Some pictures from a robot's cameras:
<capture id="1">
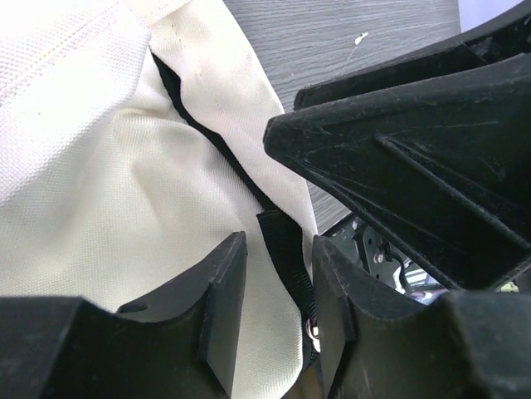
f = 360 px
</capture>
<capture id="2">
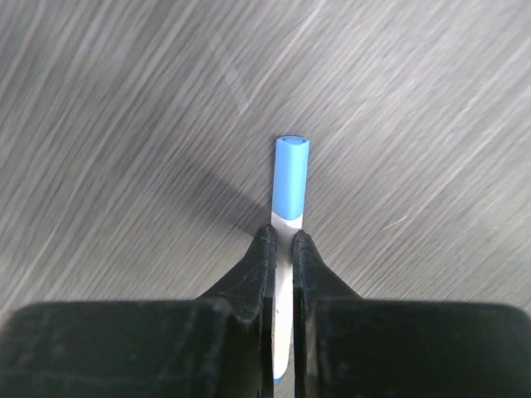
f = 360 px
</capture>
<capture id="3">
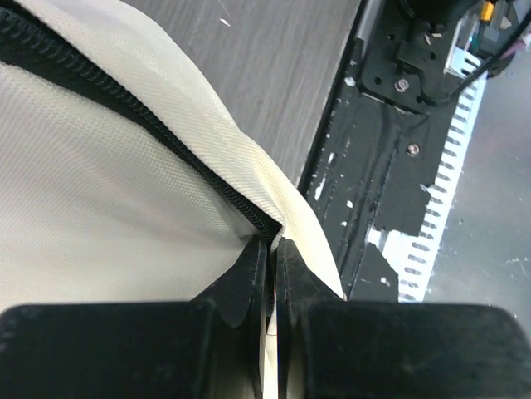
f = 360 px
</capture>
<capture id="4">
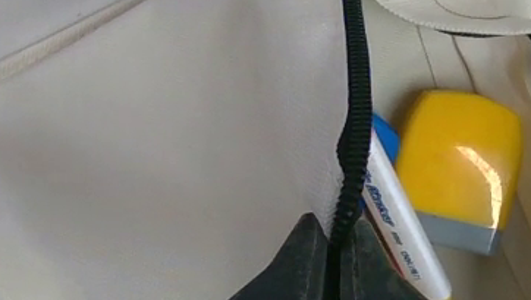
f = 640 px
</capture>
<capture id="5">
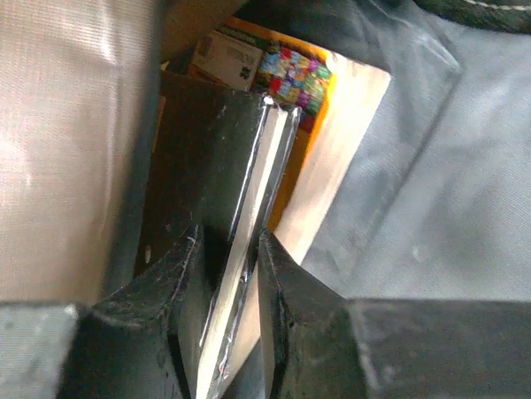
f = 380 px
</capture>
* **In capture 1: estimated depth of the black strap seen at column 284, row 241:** 174 millimeters
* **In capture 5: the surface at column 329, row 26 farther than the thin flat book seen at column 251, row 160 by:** 55 millimeters
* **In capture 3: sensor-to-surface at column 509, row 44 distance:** 315 millimeters
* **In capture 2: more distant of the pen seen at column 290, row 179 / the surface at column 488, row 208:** The surface at column 488, row 208
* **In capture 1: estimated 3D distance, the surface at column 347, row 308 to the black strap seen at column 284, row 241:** 98 millimeters
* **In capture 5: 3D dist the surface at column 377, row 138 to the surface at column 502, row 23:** 58 millimeters
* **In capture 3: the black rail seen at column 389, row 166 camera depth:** 300 millimeters
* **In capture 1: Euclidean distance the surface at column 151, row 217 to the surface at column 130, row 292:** 33 millimeters
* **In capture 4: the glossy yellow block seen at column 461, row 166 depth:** 211 millimeters
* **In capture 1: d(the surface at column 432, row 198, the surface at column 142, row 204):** 120 millimeters
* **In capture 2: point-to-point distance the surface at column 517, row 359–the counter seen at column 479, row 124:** 141 millimeters
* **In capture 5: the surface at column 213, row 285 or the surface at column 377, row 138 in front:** The surface at column 213, row 285
